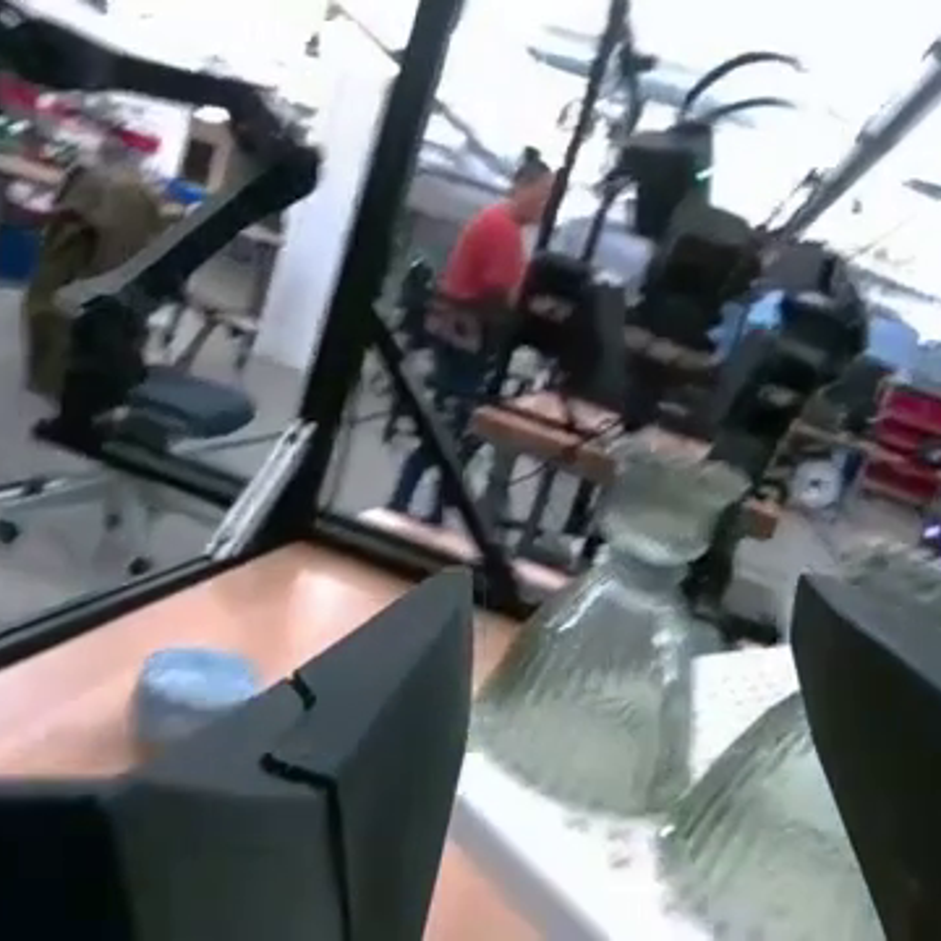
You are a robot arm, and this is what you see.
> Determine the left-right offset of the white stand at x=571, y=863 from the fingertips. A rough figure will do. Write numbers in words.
one centimetre left
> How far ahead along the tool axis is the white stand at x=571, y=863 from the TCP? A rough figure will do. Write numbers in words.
five centimetres
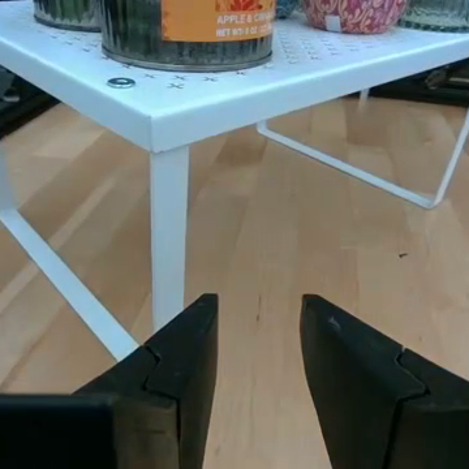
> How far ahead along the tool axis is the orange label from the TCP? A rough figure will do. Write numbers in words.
eight centimetres
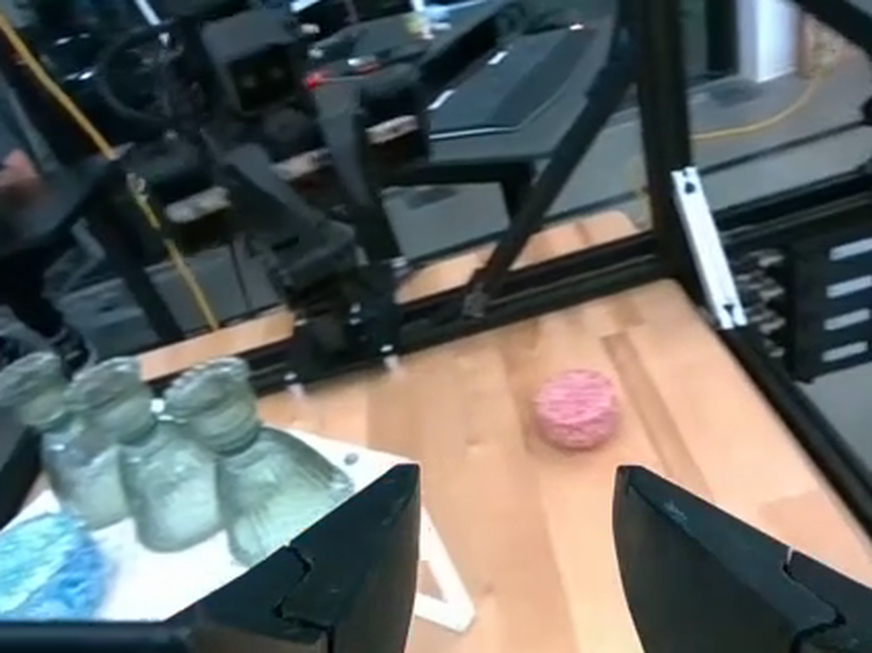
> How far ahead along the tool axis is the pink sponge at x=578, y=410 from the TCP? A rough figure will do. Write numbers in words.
thirty-eight centimetres
